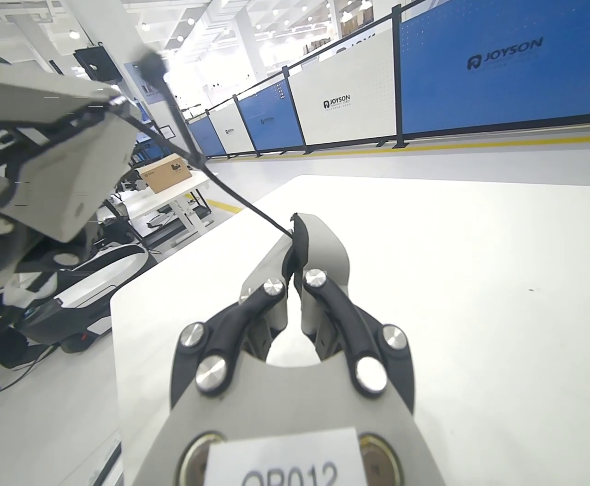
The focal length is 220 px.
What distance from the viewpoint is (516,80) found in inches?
59.55

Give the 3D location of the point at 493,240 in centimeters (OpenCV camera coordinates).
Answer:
(24.6, 1.2, 26.4)

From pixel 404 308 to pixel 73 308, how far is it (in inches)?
69.44

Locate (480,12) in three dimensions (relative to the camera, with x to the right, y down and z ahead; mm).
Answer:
(1251, -1513, 1434)

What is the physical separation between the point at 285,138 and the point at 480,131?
2459 mm

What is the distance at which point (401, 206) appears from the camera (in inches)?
14.85

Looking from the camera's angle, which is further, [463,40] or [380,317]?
[463,40]

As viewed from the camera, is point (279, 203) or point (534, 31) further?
point (534, 31)

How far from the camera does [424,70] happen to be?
1818 mm

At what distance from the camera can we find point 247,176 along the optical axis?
125.58 inches

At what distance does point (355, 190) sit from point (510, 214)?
0.849 ft

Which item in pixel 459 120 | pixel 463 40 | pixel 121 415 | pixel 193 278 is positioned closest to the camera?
pixel 121 415

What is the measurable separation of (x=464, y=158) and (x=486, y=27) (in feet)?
2.895

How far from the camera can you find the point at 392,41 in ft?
6.034

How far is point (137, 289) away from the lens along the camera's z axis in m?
0.420

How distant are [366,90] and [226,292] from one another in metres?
2.599

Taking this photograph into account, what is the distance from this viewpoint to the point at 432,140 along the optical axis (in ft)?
6.852

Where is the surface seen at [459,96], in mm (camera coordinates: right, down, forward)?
(1366, -1139, 1778)

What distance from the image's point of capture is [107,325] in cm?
138.5

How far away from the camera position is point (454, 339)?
0.635ft

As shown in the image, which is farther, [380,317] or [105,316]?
[105,316]

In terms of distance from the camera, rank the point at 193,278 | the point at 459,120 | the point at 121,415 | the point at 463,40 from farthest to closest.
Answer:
1. the point at 459,120
2. the point at 463,40
3. the point at 193,278
4. the point at 121,415

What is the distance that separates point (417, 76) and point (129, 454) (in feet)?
8.627
